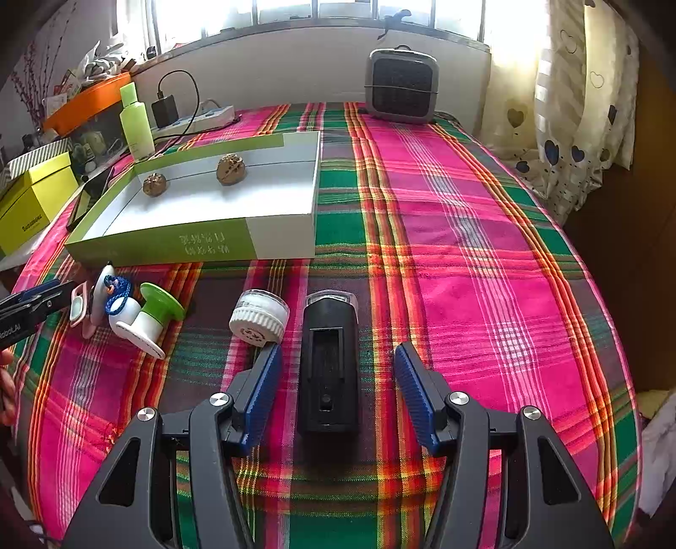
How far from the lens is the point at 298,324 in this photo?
0.137 m

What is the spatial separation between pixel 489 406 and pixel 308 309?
0.104 m

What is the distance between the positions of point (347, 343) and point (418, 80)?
1.346 feet

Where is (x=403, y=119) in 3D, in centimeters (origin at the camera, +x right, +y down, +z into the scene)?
(11.2, -27.2, 35.9)

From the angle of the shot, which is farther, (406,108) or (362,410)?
(406,108)

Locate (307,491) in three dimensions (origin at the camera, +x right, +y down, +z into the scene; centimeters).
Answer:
(-1.2, 8.8, 8.4)

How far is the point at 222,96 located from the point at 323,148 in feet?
1.508

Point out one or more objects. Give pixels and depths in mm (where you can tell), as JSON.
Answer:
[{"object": "pale wall", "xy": [295, 62], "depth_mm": 439}, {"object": "window", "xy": [295, 13]}]

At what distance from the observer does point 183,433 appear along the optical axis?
61mm

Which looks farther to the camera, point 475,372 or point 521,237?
point 521,237

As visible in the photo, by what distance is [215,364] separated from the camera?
122mm

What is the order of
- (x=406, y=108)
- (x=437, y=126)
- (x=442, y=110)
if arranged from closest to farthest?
1. (x=406, y=108)
2. (x=437, y=126)
3. (x=442, y=110)

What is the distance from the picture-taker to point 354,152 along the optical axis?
10.69 inches

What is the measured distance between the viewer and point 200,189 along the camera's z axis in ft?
0.752

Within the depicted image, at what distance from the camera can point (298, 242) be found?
0.504ft

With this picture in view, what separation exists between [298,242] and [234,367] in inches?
3.18

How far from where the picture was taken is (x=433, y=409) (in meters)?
0.071

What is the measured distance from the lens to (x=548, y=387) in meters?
0.104
